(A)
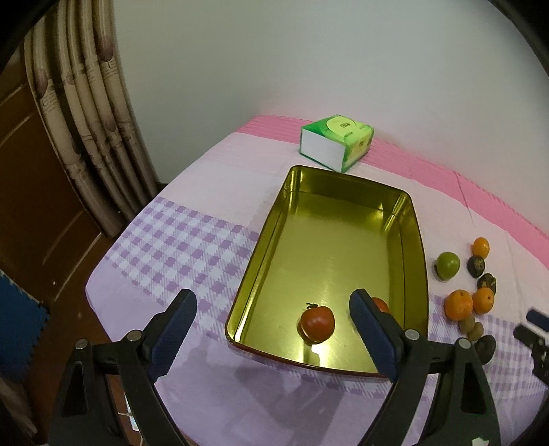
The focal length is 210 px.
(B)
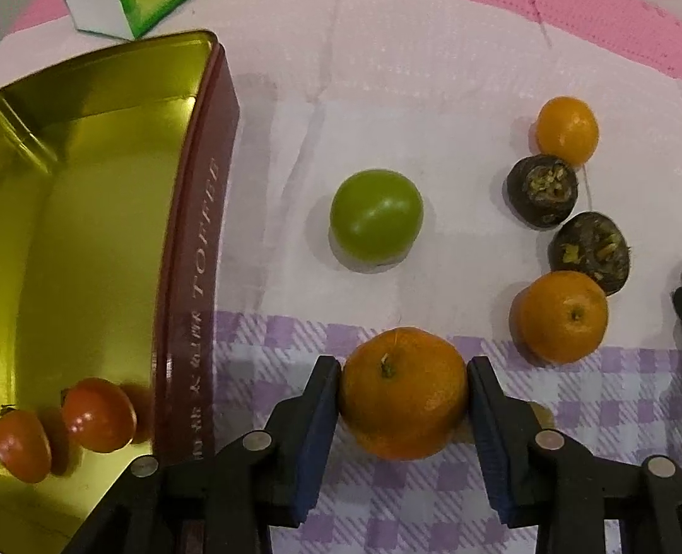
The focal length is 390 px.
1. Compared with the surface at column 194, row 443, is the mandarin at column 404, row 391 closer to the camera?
yes
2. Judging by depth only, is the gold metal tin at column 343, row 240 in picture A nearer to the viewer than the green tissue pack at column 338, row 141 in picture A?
yes
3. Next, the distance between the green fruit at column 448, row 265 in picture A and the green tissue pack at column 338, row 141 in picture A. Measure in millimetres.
around 254 mm
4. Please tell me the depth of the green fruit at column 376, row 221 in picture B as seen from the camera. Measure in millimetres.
around 141 mm
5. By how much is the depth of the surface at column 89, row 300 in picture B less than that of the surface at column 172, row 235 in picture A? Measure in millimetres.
108 mm
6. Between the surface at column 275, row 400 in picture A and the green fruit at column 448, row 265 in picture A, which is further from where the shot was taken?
the green fruit at column 448, row 265 in picture A
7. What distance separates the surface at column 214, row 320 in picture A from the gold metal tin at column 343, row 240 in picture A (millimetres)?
around 180 mm
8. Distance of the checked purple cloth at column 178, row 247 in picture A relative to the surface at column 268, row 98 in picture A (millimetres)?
around 474 mm
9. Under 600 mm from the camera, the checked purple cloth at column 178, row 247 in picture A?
yes
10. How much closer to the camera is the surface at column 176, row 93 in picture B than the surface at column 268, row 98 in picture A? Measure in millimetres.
312 mm
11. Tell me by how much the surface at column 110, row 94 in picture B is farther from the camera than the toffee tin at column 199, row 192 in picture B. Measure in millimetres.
around 39 mm
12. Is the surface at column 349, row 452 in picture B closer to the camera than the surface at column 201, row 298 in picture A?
yes
